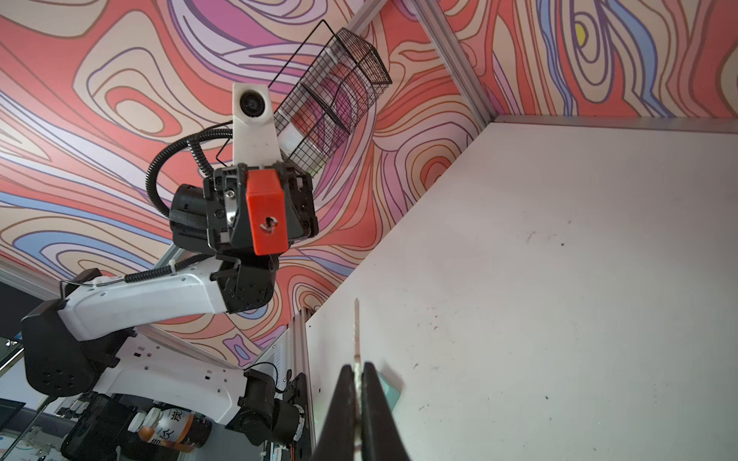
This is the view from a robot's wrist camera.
What's the depth of the spot at (x=634, y=445) in this frame?
Answer:
Roughly 22.3 centimetres from the viewpoint.
What is the direct line distance between the spot at (x=615, y=240) and the spot at (x=147, y=369)?
Answer:
~63.9 centimetres
between the spot at (x=607, y=300) and the spot at (x=559, y=99) which is further from camera
Answer:
Probably the spot at (x=559, y=99).
The spot at (x=391, y=282) and the spot at (x=607, y=300): distance?
Answer:
Around 34.9 centimetres.
